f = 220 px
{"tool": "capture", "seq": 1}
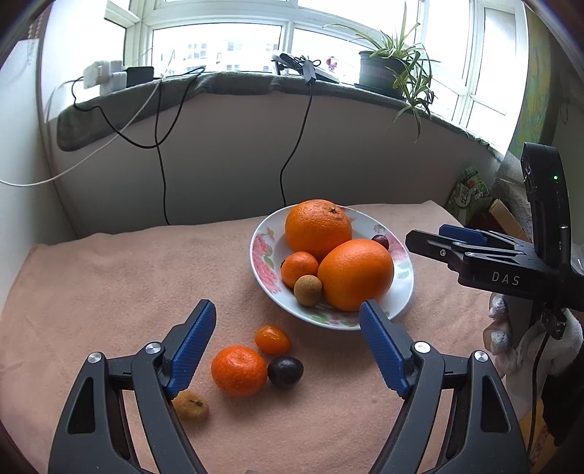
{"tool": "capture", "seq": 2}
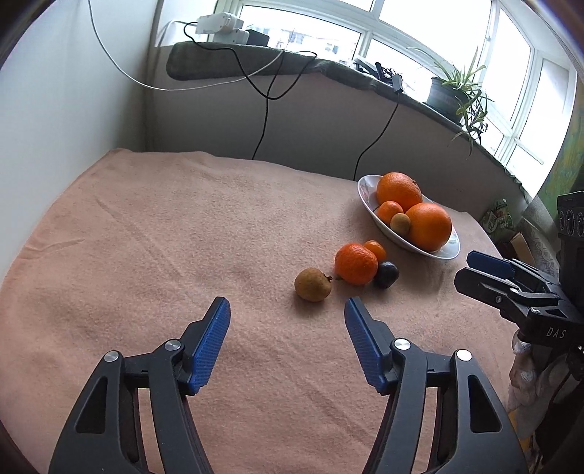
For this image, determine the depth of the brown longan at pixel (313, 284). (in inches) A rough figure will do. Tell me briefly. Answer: I'd estimate 7 inches.
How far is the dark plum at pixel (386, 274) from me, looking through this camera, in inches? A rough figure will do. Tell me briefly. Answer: About 8 inches.
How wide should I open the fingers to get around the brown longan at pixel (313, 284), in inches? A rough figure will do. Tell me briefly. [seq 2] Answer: Probably around 1 inch.
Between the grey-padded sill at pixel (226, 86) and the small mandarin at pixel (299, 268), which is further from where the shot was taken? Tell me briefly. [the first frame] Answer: The grey-padded sill is deeper.
